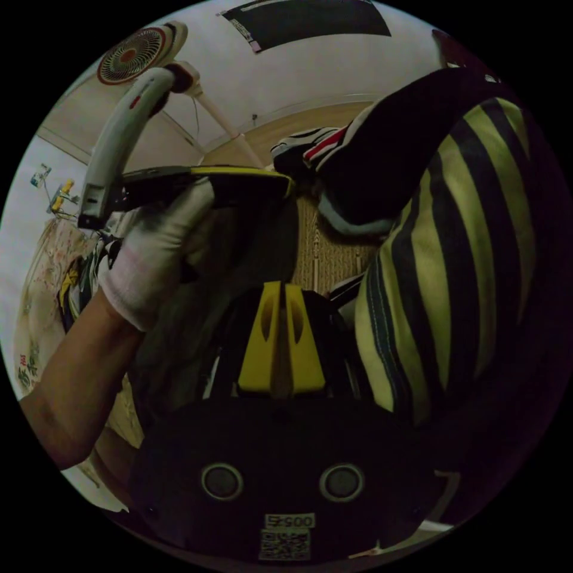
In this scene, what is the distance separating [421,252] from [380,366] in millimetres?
73

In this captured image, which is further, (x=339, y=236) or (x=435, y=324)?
(x=339, y=236)

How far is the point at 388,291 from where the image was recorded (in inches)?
3.95

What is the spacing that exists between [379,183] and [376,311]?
0.15 m

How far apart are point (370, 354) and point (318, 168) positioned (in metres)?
0.23

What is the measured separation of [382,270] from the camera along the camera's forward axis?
0.11 metres

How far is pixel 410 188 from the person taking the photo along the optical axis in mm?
127

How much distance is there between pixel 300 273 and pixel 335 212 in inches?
4.15

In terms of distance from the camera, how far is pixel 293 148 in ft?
0.83

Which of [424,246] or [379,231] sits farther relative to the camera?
[379,231]

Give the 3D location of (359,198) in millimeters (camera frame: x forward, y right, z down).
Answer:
(182, 90, -114)

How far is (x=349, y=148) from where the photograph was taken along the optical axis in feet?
0.53

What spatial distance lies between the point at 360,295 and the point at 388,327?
0.03 metres

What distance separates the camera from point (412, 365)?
8.2 cm

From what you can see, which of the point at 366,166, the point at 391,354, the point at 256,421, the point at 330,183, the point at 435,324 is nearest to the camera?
the point at 256,421

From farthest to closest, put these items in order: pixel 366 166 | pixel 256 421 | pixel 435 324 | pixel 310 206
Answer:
pixel 310 206, pixel 366 166, pixel 435 324, pixel 256 421

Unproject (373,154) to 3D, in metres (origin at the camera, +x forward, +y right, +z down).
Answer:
(0.142, 0.099, -0.156)

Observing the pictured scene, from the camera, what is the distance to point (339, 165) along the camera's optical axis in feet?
0.58

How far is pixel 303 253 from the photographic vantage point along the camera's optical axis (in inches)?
10.37

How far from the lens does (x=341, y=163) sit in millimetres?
176

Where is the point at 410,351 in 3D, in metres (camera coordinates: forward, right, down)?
(0.085, 0.078, 0.040)

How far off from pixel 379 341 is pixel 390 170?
176mm

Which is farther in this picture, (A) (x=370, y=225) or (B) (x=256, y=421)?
(A) (x=370, y=225)
